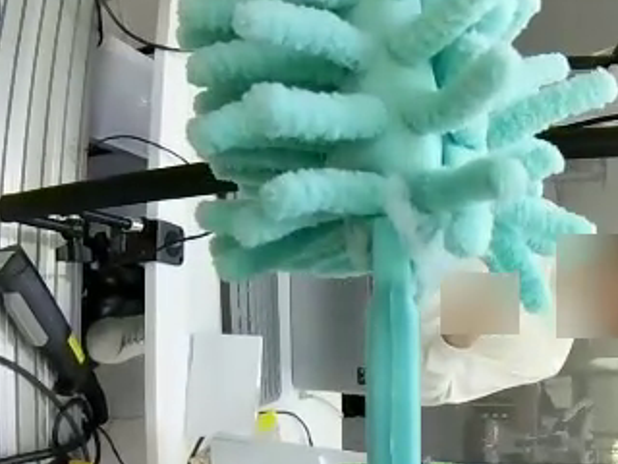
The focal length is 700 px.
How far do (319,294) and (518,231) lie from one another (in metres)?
0.838

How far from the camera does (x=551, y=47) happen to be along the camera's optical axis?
2.430 m

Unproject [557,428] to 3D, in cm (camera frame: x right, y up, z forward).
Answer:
(91.5, -70.6, 238.7)

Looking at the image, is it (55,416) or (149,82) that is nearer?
(55,416)

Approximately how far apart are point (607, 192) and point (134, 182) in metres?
2.262

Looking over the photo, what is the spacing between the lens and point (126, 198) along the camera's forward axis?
0.494m

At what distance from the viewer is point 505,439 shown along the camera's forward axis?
2455 millimetres

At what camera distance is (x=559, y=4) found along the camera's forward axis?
7.907ft

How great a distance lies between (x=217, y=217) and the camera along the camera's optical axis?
5.09 inches

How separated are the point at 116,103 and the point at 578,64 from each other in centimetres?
82.1

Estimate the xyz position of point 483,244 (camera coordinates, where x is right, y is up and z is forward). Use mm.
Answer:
(31, -2, 122)

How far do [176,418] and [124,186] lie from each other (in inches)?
14.41

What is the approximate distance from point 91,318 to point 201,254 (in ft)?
0.503

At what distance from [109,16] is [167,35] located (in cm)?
10.6

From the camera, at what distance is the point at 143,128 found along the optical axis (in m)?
0.821

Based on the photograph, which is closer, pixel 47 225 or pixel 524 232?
pixel 524 232

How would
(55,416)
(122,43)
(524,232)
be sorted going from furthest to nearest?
(122,43) > (55,416) > (524,232)

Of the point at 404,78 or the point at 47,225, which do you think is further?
the point at 47,225

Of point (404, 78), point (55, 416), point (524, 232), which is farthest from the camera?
point (55, 416)

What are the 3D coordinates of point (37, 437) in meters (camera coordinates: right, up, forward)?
(-0.292, -0.212, 0.685)

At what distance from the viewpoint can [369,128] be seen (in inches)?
4.64

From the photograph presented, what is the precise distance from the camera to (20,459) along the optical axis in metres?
0.637

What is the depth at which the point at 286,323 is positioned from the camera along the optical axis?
95.3 cm
